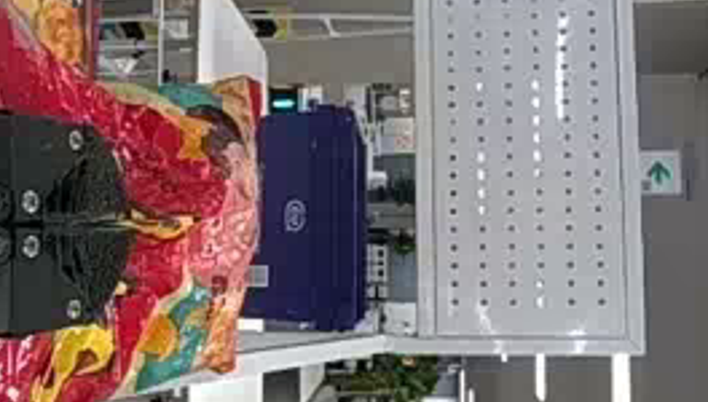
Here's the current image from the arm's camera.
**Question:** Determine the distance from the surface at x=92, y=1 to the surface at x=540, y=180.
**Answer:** 17.8 inches

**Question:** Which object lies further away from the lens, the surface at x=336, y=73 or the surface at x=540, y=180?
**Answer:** The surface at x=336, y=73

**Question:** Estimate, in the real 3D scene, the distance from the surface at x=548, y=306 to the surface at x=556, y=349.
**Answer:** 1.5 inches

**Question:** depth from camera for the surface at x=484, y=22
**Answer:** 21.5 inches

